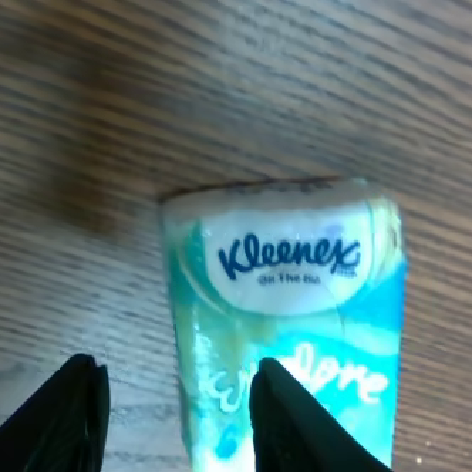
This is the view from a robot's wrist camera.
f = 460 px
The side of the gripper that the Kleenex tissue pack is on is the right.
In gripper coordinates, the vertical delta from the gripper's pointing axis to the Kleenex tissue pack is 1.2 cm up.
